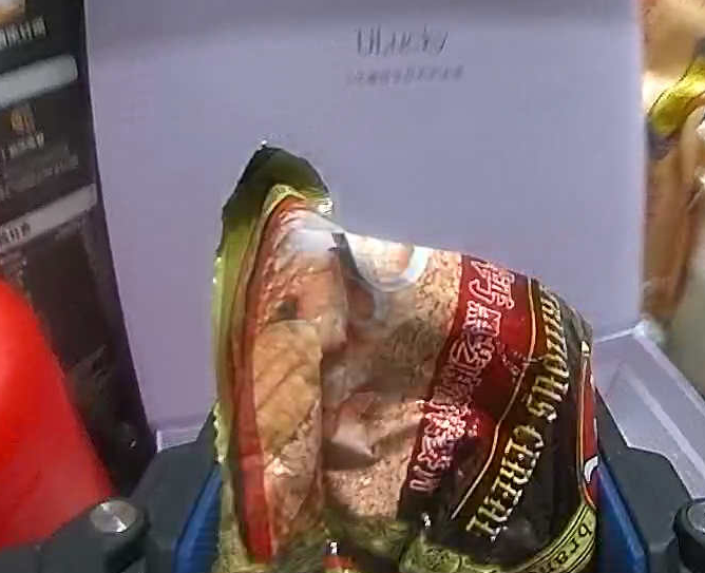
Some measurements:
- Does point 74,440 or point 570,75 sit farther from the camera?
- Point 570,75
- Which is nearest the camera out of point 656,5 and point 115,535?
- Point 115,535
- What's the range from the camera to point 220,196?
- Approximately 22.2 centimetres
- Of the two, point 215,39 and point 564,199, which one is farther back?
- Point 564,199
- Estimate how far point 215,39 lies from point 570,75 in the physical scene.
- Approximately 14.1 centimetres
- What's the length of the vector from point 74,440 to point 115,535?
- Approximately 10.8 centimetres
- Now find how far point 656,5 is from point 564,199.
- Approximately 10.9 centimetres
